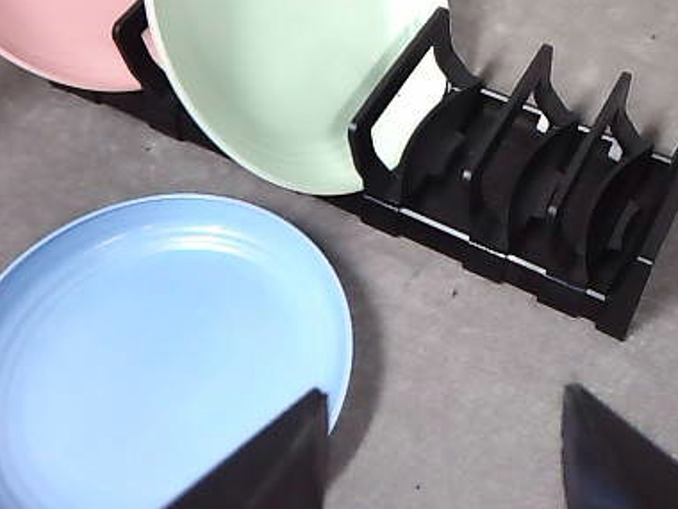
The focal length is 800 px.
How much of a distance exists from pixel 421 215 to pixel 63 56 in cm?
22.6

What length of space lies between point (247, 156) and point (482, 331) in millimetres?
154

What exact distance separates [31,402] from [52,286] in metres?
0.06

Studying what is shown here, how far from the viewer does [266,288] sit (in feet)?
1.48

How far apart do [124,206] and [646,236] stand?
28.1cm

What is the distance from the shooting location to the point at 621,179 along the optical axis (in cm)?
43.8

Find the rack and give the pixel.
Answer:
(570, 197)

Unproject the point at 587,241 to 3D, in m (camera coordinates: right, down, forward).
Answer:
(0.131, -0.006, 0.414)

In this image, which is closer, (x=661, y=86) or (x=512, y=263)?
(x=512, y=263)

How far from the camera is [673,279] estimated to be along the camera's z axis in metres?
0.43

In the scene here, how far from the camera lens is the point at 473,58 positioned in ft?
1.74

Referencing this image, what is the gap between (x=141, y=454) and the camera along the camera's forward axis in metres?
0.41

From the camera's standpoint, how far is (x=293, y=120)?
456 millimetres

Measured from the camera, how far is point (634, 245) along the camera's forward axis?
387 millimetres

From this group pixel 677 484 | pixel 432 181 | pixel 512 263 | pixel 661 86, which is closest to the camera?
pixel 677 484

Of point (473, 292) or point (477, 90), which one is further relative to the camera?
point (477, 90)

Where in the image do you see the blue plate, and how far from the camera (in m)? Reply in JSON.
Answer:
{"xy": [143, 367], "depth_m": 0.436}

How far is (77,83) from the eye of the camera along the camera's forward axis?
1.555 feet

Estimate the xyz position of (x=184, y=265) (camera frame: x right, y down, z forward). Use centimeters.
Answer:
(-8.5, 0.6, 46.4)
